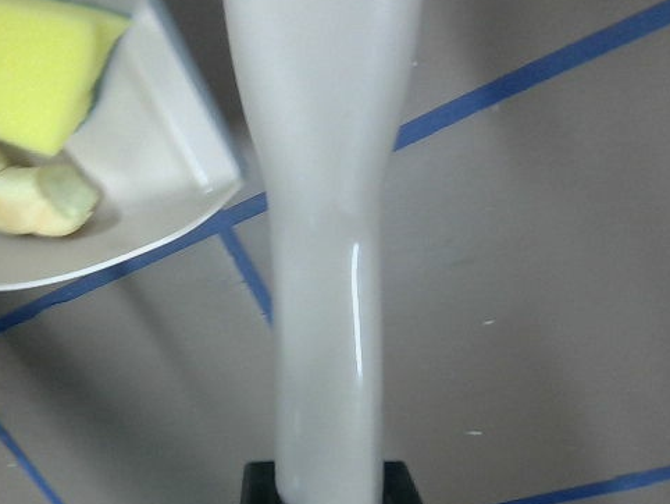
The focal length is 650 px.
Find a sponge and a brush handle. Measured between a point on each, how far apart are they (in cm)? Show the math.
Sponge: at (43, 46), depth ≈ 27.9 cm
Brush handle: at (321, 7), depth ≈ 12.0 cm
Gap in the image plane ≈ 11.9 cm
Depth gap = 27.9 − 12.0 = 15.9 cm
Total distance = √(gap in the image plane² + depth gap²) = √(11.9² + 15.9²) = 19.9 cm
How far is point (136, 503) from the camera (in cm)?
47.0
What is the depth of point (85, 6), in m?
0.313
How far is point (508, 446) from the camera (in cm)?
37.5
